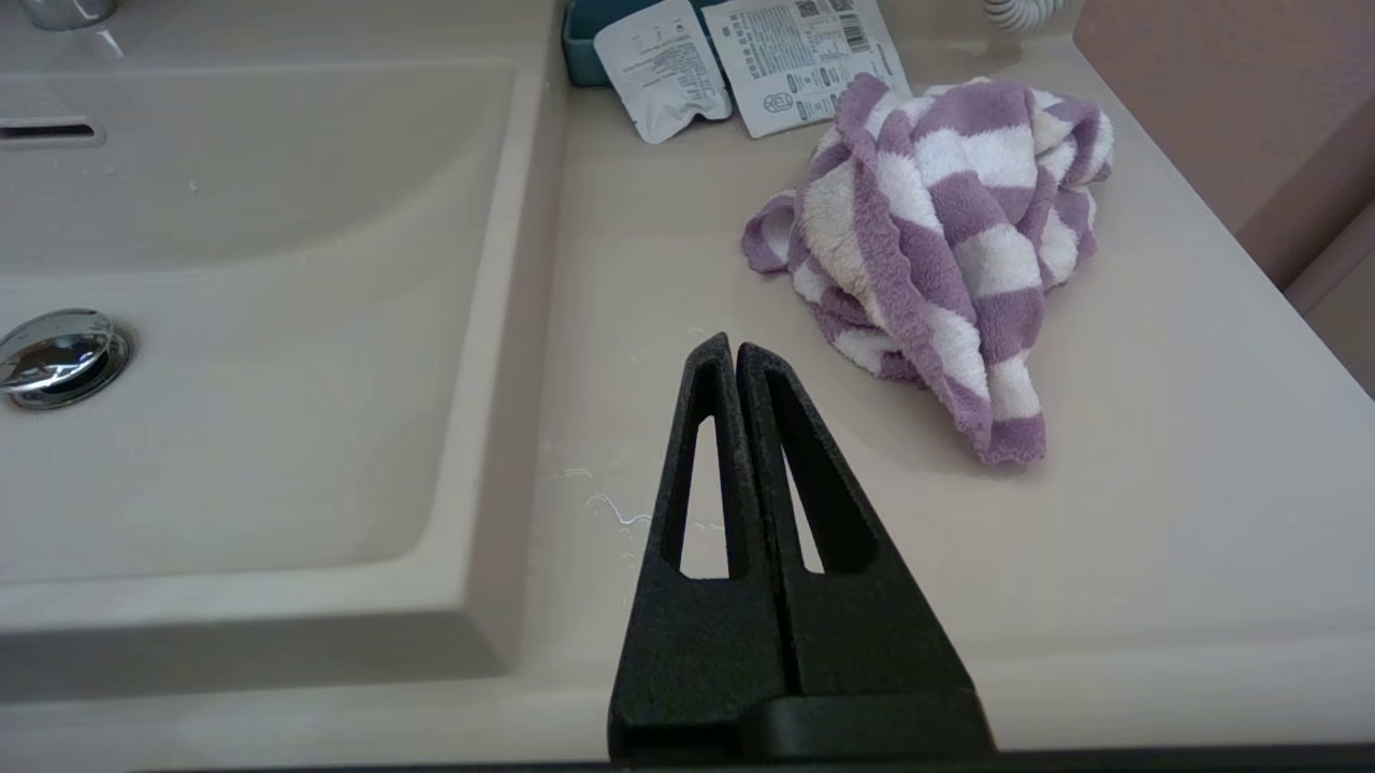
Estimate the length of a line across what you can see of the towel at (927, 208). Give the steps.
Real size: about 13.6 cm
Opposite edges: (885, 378), (958, 84)
Size in pixels = sqrt((958 - 885)^2 + (378 - 84)^2) = 303 px
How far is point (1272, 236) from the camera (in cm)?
63.0
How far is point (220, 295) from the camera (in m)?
0.44
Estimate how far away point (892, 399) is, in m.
0.32
